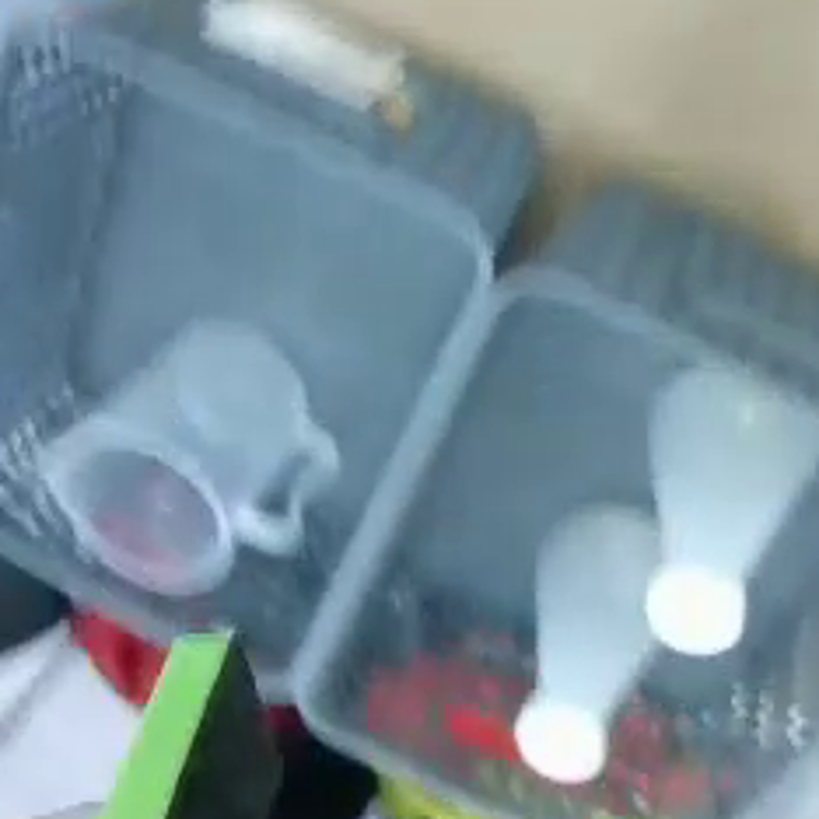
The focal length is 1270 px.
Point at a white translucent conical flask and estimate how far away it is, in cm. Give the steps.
Location: (600, 554)
Opposite edges: (538, 638), (649, 653)
Size in pixels = √((649 - 538)² + (653 - 638)²) = 112 px
Real size ≈ 5.4 cm
Depth = focal length · real size / size in pixels = 1270 · 5.4 / 112 = 61.2 cm
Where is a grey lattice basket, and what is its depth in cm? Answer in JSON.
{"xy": [173, 183], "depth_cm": 64.0}
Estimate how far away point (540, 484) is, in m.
0.657
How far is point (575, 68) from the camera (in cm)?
55.7
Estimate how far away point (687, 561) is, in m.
0.506
